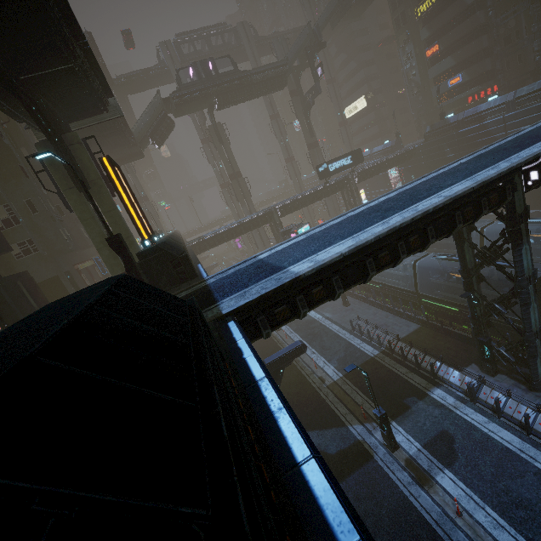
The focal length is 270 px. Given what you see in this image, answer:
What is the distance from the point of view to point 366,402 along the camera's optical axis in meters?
17.4

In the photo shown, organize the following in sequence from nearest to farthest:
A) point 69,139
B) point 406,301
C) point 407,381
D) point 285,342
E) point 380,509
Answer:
point 380,509
point 69,139
point 407,381
point 406,301
point 285,342

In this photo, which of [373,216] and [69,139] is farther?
[69,139]

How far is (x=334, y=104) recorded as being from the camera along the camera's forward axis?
60.9m

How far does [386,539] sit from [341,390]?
27.8ft

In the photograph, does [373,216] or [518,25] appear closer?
[373,216]

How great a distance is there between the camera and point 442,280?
21045 mm

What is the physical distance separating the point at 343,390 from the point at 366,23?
7580 cm

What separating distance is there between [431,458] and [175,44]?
6850cm

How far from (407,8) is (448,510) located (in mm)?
68205

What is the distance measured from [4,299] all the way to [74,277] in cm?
1220

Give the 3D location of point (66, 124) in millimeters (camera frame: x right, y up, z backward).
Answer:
(-13052, 9345, -17466)

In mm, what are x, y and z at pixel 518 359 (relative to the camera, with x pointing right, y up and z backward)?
(14268, -5115, -15649)

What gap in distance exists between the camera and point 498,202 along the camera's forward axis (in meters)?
10.8

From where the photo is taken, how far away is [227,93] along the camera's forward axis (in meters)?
39.3

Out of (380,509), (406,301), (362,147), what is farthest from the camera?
(362,147)

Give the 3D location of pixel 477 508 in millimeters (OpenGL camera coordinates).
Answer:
(8275, -9499, -10846)

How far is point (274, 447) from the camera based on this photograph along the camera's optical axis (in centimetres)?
288

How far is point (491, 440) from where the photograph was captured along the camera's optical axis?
12835mm

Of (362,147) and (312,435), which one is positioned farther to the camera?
(362,147)

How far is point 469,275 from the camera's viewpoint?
579 inches

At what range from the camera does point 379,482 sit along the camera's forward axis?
12977 mm

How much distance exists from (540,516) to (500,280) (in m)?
12.7
